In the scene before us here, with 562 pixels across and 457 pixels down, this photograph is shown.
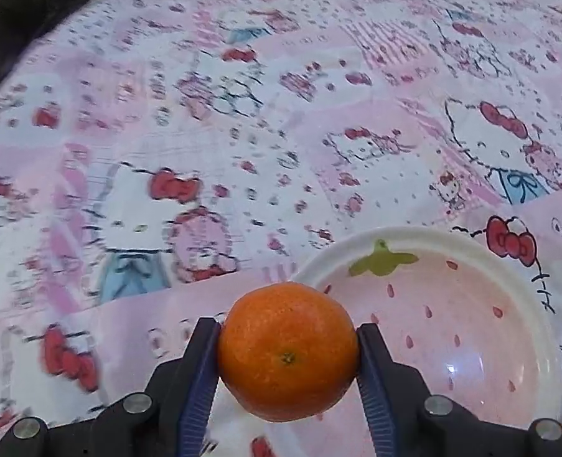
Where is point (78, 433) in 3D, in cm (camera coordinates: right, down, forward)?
(-4.5, 4.4, 6.7)

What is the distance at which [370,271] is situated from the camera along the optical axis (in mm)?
254

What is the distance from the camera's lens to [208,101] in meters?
0.359

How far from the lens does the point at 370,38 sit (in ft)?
1.400

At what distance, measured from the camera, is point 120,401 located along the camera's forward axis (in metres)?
0.075

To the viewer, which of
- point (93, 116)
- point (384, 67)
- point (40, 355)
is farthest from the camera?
point (384, 67)

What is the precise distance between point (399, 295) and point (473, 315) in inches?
2.21

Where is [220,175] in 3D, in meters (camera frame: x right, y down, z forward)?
(-0.048, -0.042, 0.301)

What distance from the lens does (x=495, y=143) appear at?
0.316 metres

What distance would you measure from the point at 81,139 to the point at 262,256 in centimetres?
20.7

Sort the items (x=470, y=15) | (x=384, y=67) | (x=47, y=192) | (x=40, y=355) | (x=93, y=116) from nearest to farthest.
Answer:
(x=40, y=355)
(x=47, y=192)
(x=93, y=116)
(x=384, y=67)
(x=470, y=15)

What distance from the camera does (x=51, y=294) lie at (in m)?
0.219

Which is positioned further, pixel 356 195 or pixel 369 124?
pixel 369 124

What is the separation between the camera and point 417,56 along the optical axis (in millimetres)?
400

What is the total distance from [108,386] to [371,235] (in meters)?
0.197

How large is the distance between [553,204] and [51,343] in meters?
0.396

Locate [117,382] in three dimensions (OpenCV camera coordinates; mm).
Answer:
(-99, 93, 204)

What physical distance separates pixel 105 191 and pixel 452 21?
20.06 inches

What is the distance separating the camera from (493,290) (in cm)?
23.7

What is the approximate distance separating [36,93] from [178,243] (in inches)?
9.25

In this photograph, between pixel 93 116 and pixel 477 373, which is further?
pixel 93 116

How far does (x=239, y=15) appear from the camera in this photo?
19.25 inches

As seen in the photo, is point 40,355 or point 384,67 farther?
point 384,67
